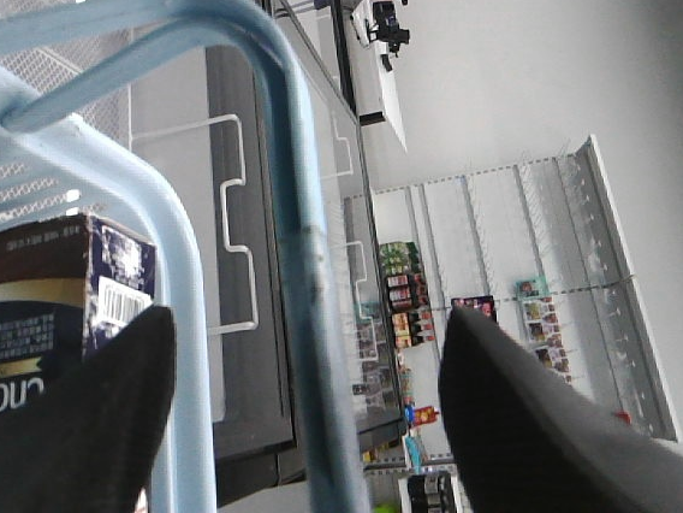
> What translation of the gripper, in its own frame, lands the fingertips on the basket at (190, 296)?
left by 57 mm, down by 73 mm and forward by 142 mm
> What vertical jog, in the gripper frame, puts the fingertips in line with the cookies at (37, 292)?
down by 37 mm
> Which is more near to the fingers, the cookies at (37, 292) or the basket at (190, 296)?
the cookies
